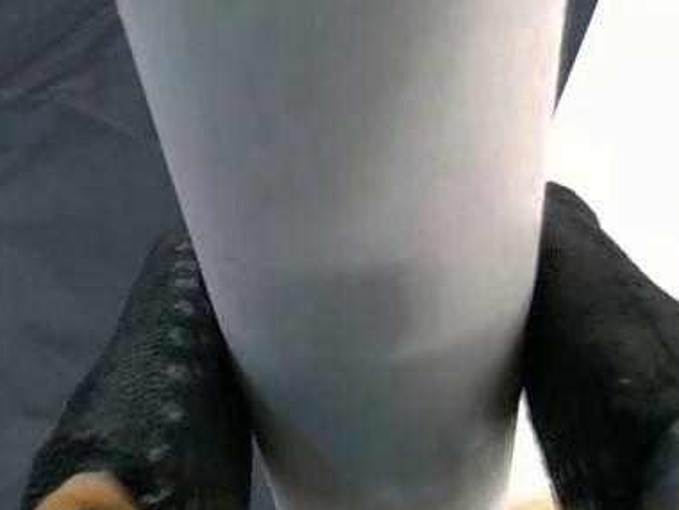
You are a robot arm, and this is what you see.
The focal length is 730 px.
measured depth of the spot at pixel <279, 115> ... 0.051 m
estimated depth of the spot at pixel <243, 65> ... 0.050 m
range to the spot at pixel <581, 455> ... 0.067 m
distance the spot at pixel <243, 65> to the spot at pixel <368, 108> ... 0.009 m
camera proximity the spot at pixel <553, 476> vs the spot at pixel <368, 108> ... the spot at pixel <368, 108>
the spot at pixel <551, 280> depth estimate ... 0.073 m
